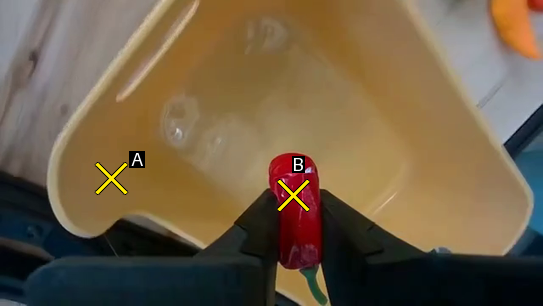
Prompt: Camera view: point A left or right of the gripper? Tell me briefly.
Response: left

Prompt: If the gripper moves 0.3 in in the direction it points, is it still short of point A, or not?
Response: Yes.

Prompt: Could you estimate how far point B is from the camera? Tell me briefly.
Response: Maybe 3 in.

